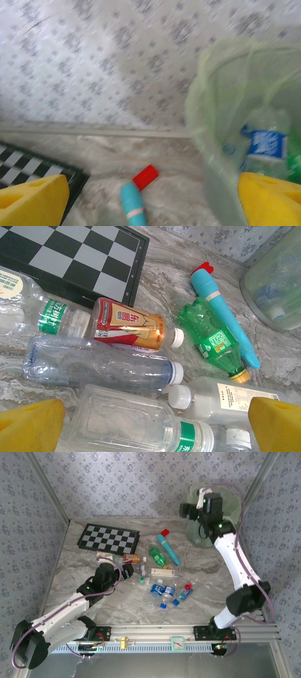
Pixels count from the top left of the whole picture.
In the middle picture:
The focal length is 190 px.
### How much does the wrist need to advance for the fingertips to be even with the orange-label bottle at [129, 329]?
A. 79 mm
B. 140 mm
B

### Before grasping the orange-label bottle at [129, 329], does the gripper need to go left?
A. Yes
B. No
A

